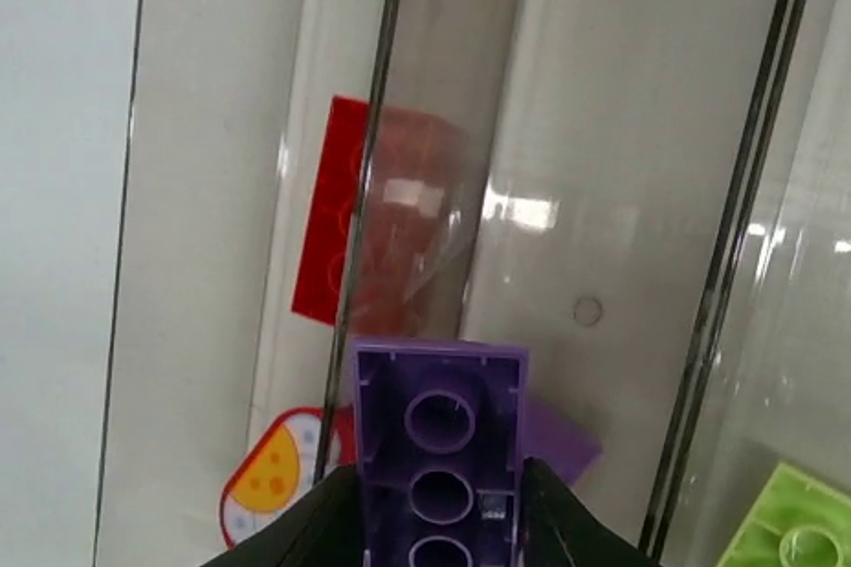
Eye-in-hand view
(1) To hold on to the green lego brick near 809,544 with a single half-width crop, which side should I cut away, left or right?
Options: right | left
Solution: left
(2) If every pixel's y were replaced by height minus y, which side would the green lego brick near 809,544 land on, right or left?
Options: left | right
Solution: right
